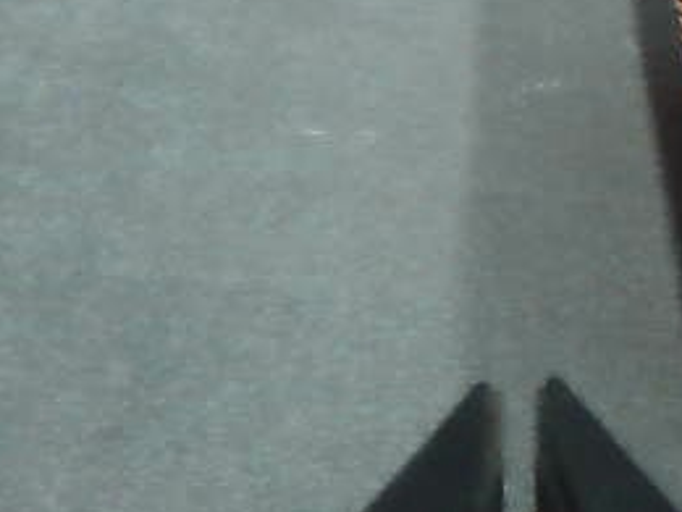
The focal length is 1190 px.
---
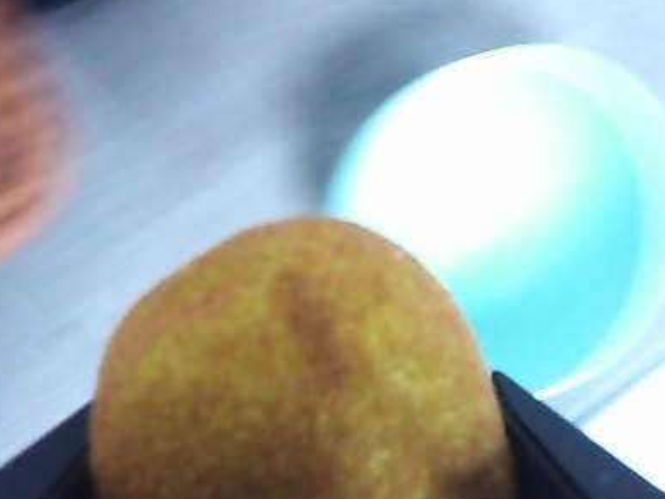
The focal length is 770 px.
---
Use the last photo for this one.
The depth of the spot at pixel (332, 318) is 88 millimetres.
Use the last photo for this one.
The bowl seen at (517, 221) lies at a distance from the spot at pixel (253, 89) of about 124 millimetres.
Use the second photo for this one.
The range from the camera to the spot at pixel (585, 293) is 299 millimetres.
